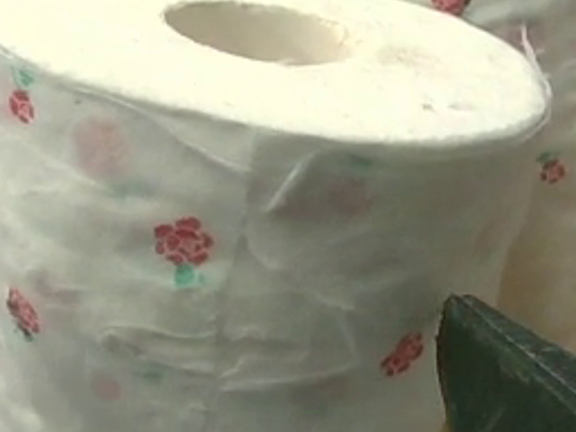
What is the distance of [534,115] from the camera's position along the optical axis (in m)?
0.153

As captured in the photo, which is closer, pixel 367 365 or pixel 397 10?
pixel 367 365

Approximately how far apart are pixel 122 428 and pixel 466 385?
61mm

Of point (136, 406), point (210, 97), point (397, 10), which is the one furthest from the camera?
point (397, 10)

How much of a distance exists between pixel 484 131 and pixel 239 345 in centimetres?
5.2

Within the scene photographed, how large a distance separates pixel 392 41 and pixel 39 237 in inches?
3.14

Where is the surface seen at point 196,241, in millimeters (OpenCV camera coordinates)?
(-14, 4, 136)

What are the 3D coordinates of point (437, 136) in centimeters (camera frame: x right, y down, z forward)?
(2.2, -1.2, 13.5)

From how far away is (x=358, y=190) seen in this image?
133mm

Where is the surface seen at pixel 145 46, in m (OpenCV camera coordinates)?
(-0.024, -0.029, 0.147)

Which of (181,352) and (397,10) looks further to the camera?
(397,10)

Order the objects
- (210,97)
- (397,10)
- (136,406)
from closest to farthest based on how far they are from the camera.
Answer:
(210,97) < (136,406) < (397,10)

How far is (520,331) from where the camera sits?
0.126m

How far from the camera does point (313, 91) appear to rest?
0.142 m

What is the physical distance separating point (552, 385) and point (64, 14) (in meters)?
0.104

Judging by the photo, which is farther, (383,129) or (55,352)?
(55,352)

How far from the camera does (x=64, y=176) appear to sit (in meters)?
0.139

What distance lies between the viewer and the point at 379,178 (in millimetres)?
133

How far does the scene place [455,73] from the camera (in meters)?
0.164

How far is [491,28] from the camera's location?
0.712 feet

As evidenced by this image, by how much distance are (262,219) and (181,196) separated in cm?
1.3

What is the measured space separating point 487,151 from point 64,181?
0.220 feet

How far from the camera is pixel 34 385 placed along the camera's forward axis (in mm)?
160
